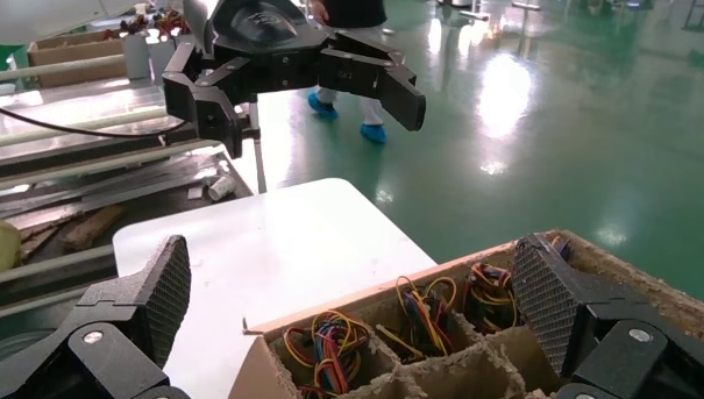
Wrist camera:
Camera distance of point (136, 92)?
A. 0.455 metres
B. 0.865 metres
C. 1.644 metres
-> C. 1.644 metres
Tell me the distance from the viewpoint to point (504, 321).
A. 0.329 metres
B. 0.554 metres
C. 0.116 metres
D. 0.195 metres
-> B. 0.554 metres
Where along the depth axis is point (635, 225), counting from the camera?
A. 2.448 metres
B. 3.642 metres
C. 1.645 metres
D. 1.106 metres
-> A. 2.448 metres
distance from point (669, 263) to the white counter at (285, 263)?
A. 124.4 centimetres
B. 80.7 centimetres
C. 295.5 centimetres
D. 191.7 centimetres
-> D. 191.7 centimetres
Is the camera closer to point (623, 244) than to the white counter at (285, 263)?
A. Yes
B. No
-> B. No
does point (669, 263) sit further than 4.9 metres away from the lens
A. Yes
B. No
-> B. No
